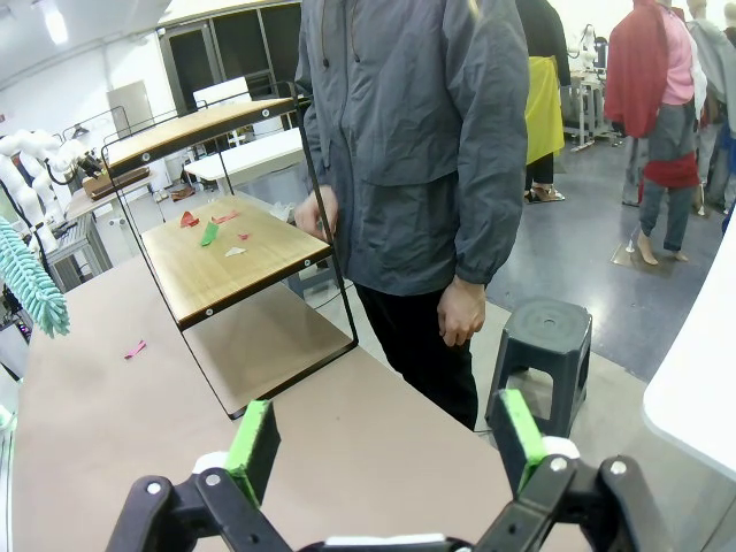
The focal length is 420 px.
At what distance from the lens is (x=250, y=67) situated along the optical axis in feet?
20.542

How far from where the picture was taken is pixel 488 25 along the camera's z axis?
1.451ft

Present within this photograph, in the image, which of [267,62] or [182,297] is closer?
[182,297]

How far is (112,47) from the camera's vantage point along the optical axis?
14.309 ft

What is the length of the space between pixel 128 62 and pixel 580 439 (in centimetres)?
656.7

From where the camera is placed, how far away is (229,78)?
6.077 metres

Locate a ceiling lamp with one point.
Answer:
(48, 21)

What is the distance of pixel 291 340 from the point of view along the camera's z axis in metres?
0.628

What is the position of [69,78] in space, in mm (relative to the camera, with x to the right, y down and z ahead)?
(-4115, -2882, 4120)

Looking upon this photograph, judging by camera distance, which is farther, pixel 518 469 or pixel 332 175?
pixel 332 175

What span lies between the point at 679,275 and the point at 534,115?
1411 millimetres

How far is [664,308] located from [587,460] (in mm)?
946

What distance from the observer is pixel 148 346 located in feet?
2.217

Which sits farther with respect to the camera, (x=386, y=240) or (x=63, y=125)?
(x=63, y=125)

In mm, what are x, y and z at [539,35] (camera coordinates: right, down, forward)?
(1121, -1647, 2190)

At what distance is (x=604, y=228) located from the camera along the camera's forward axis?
2312 mm

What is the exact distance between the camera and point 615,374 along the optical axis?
136.0 cm

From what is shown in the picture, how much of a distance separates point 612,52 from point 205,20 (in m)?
6.157
